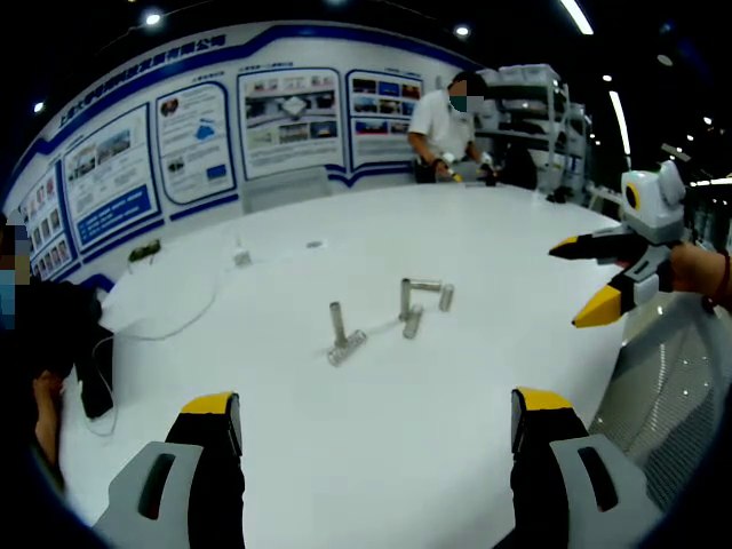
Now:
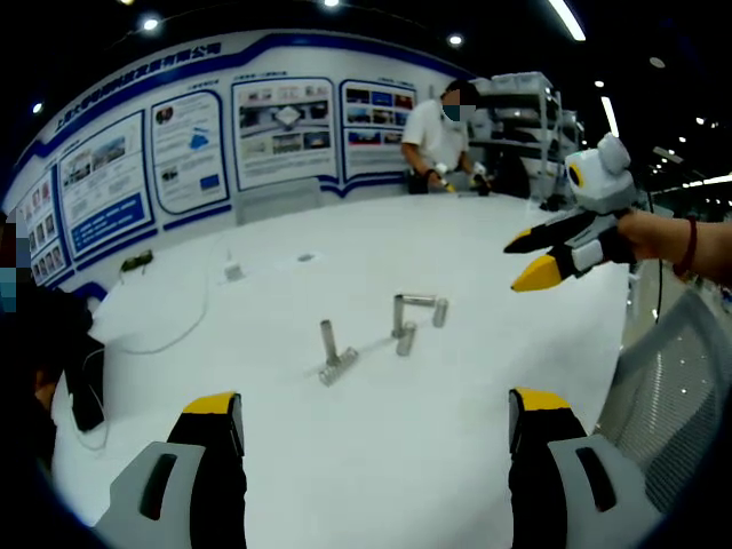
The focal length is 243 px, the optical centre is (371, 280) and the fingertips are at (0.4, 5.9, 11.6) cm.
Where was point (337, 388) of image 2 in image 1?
[346, 369]
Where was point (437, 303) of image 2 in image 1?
[443, 288]
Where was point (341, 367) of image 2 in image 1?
[349, 348]
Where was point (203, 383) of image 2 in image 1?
[212, 367]
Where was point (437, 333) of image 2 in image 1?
[443, 317]
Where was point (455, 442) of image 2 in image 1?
[462, 428]
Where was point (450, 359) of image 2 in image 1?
[455, 344]
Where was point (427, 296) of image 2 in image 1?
[433, 281]
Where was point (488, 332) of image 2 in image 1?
[493, 318]
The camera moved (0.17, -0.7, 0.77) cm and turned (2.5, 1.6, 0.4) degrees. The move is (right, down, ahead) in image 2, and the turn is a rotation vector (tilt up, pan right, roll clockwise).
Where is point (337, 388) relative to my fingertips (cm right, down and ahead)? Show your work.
Match in image 1: (346, 369)
Lens distortion: small
With the camera's turn undone = (346, 369) rotated by (-2.5, -1.6, -0.4) degrees = (339, 382)
Disparity in y = 382 − 388 = -6 px, too small to triangulate
Depth ≈ 23.7 cm
Right of the camera ≈ -3.5 cm
Down from the camera ≈ 11.4 cm
Offset = (right, down, depth) − fingertips = (-3.5, 11.4, 23.7) − (0.4, 5.9, 11.6) = (-3.9, 5.5, 12.1) cm
Between the fingers? no
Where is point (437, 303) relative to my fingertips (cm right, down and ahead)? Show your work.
Match in image 1: (443, 288)
Lens distortion: small
With the camera's turn undone = (443, 288) rotated by (-2.5, -1.6, -0.4) degrees = (436, 298)
Disparity in y = 298 − 303 = -5 px, too small to triangulate
Depth ≈ 33.5 cm
Right of the camera ≈ 9.4 cm
Down from the camera ≈ 3.3 cm
Offset = (right, down, depth) − fingertips = (9.4, 3.3, 33.5) − (0.4, 5.9, 11.6) = (9.0, -2.6, 21.9) cm
Between the fingers? no
